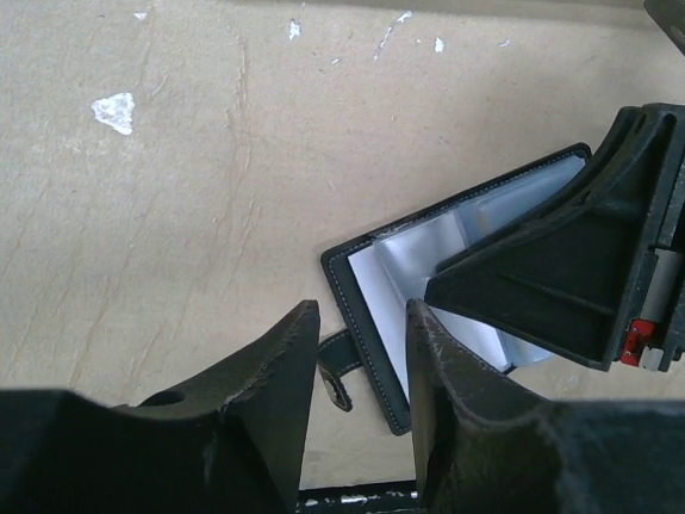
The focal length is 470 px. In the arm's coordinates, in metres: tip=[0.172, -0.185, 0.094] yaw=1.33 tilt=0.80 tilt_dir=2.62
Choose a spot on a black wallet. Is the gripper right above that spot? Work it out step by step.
Black wallet: pixel (448, 227)
Going straight down, the gripper lands at: (323, 271)
Gap right in the image ≈ 0.064 m
Gap up in the image ≈ 0.020 m
Image right, in the arm's axes = (cos(yaw), sin(yaw)) = (cos(1.33), sin(1.33)) = (0.238, 0.971)
Image up, in the arm's axes = (-sin(yaw), cos(yaw)) = (-0.971, 0.238)
Move = gap right × image right + gap up × image up = 0.064 × (0.238, 0.971) + 0.020 × (-0.971, 0.238) = (-0.004, 0.067) m
New position = tip + move = (0.172, -0.185) + (-0.004, 0.067) = (0.168, -0.118) m
Distance to move = √((-0.004)² + 0.067²) = 0.067 m
Lined up (within 0.02 m)? 0.067 ≥ 0.02, so no
